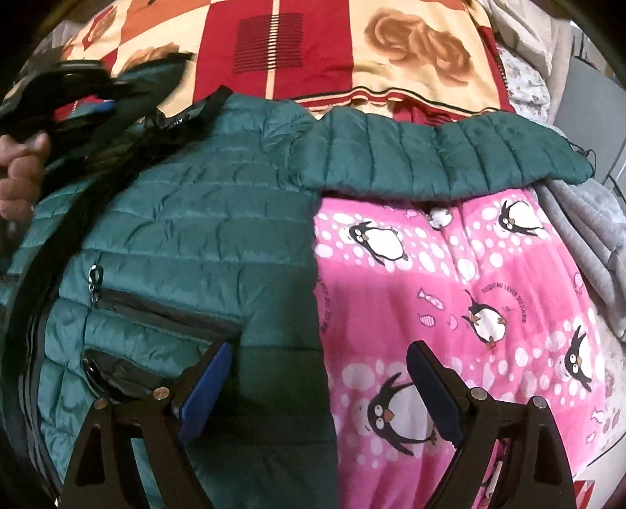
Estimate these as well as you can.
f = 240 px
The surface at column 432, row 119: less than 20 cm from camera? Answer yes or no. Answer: no
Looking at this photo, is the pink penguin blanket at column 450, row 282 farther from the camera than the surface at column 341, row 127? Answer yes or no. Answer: no
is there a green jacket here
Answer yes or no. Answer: yes
